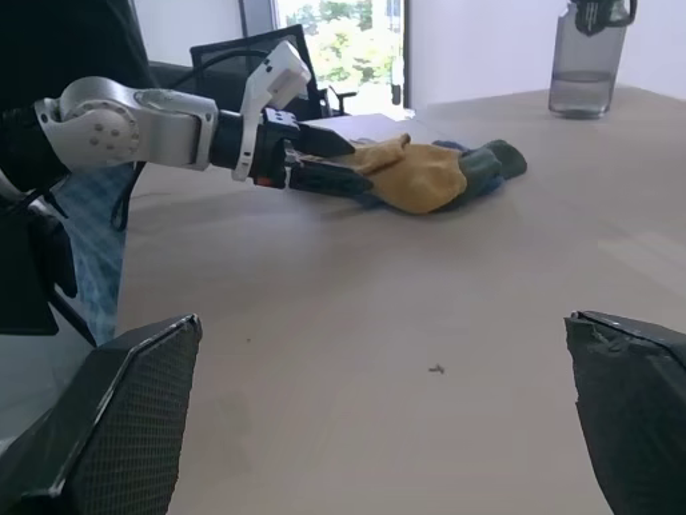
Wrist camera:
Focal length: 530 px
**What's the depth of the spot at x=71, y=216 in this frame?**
83.7 centimeters

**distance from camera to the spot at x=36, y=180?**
40.1 centimeters

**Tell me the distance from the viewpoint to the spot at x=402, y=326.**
31.6 centimeters

